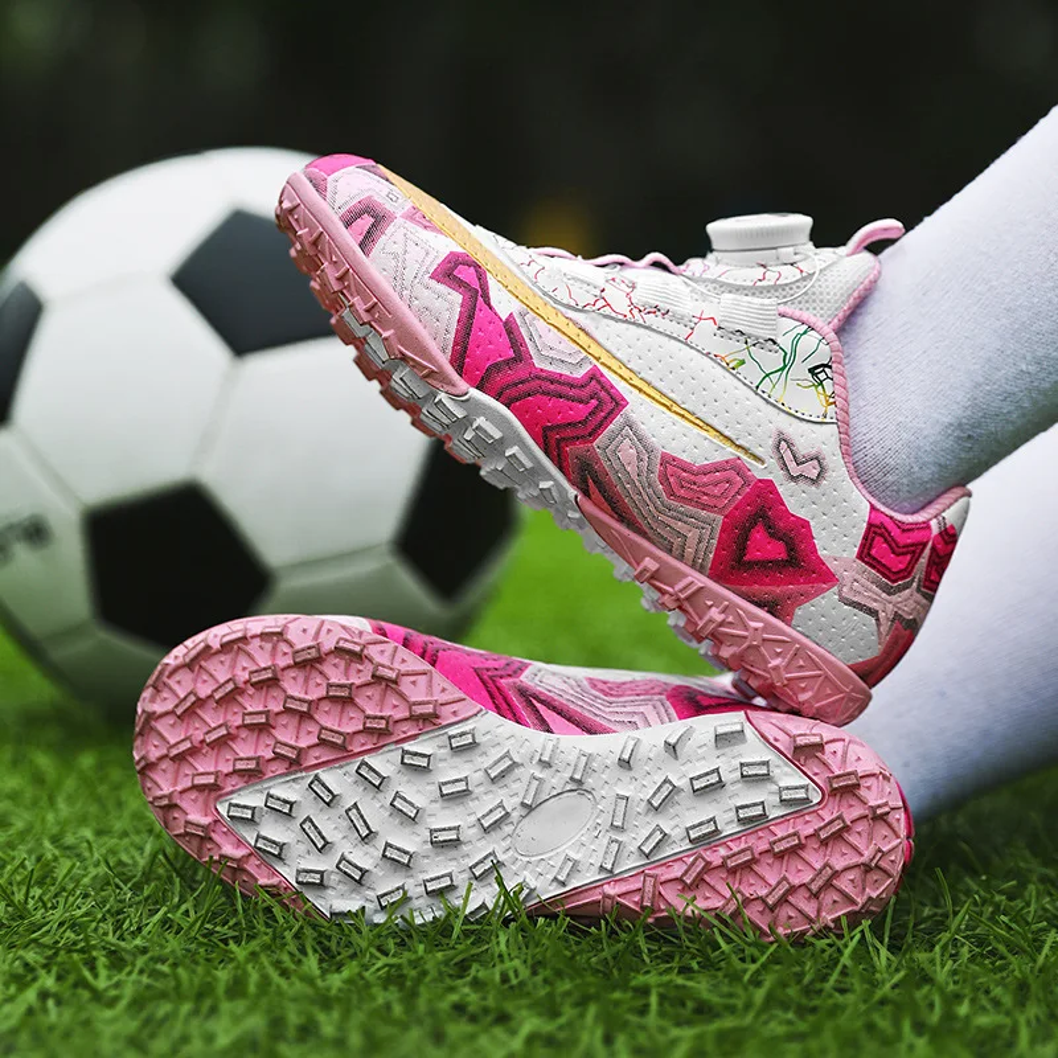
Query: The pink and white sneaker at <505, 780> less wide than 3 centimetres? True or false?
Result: False
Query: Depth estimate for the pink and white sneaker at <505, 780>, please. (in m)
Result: 0.644 metres
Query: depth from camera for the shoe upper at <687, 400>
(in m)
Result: 0.659 metres
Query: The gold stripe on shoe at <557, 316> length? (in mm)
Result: 151 millimetres
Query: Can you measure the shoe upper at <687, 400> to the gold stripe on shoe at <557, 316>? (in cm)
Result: 4.8 centimetres
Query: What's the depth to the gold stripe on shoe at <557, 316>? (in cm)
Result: 65.9 centimetres
